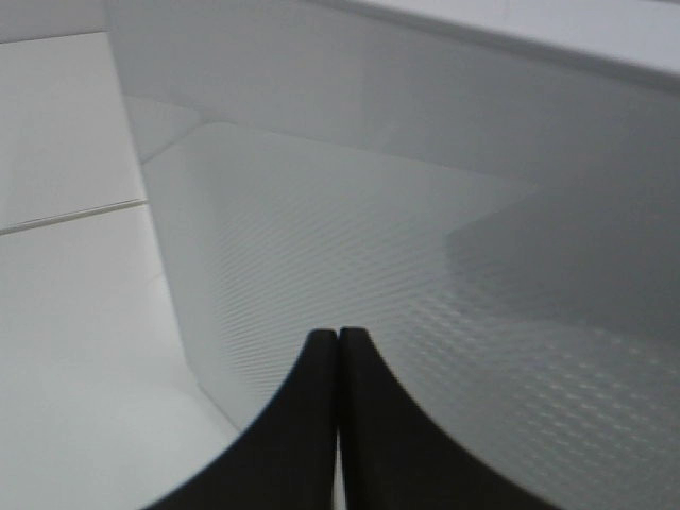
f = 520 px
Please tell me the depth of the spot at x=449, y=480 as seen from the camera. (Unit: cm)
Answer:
6.4 centimetres
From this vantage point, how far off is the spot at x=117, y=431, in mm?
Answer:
325 millimetres
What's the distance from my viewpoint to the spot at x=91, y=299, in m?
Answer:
0.431 metres
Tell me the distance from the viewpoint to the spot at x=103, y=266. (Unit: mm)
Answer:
467 millimetres
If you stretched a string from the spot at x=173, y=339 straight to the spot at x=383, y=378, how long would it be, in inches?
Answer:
12.8 inches
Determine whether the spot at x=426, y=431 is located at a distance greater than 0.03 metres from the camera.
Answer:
yep
